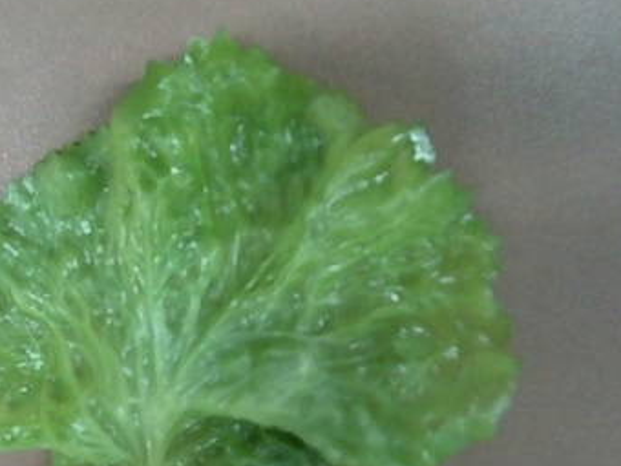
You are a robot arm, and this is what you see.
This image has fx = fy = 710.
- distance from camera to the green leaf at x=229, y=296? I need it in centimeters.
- Looking through the camera, the green leaf at x=229, y=296 is about 15.6 cm away.
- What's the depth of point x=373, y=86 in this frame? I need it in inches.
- Point x=373, y=86 appears at a camera distance of 6.7 in.
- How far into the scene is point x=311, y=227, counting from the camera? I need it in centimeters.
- Point x=311, y=227 lies at roughly 15.4 cm from the camera.
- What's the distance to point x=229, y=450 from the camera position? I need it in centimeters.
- Point x=229, y=450 appears at a camera distance of 16.8 cm.
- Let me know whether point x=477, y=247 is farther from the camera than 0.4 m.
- no
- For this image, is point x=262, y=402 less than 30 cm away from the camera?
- yes
